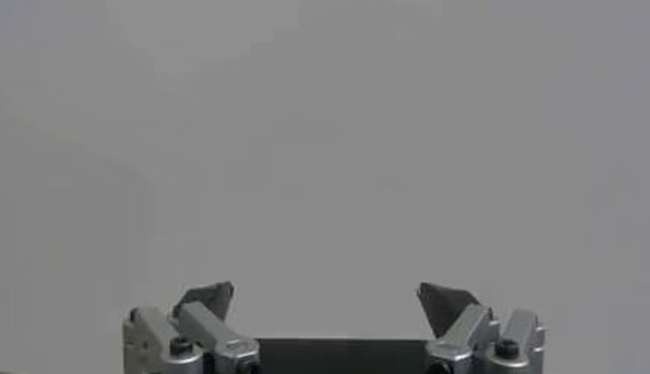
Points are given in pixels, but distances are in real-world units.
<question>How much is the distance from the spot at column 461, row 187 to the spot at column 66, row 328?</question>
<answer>approx 49.4 cm</answer>
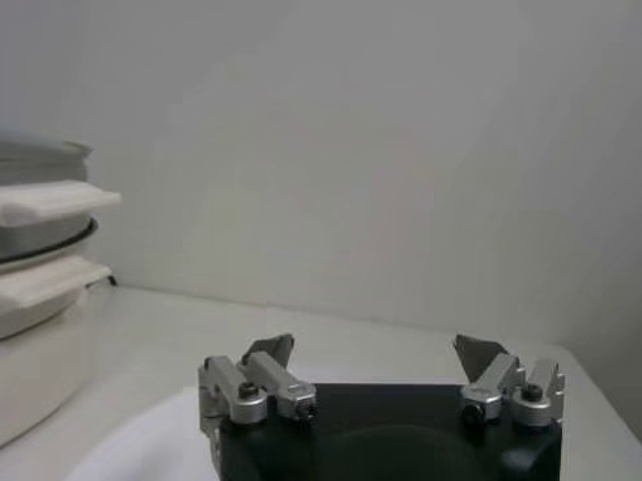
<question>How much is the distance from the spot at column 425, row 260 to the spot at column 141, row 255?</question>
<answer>approx 41.7 cm</answer>
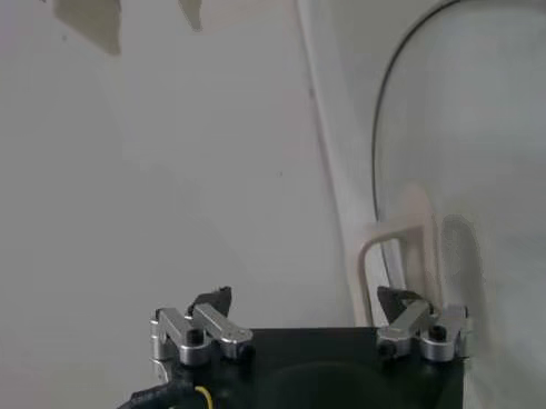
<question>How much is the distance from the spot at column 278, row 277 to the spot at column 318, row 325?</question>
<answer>approx 9.9 cm</answer>
